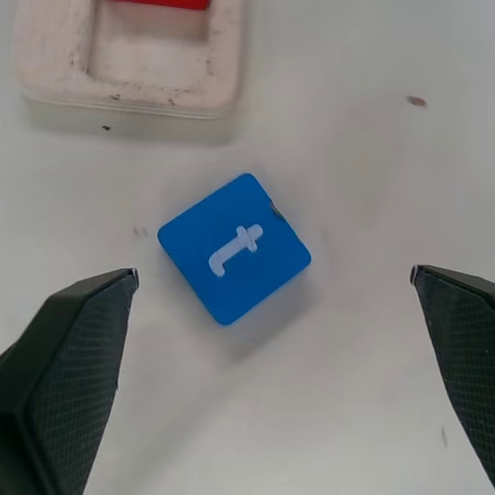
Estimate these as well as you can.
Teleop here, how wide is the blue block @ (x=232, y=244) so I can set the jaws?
3.3 cm
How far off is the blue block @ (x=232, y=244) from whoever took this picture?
11.7 cm
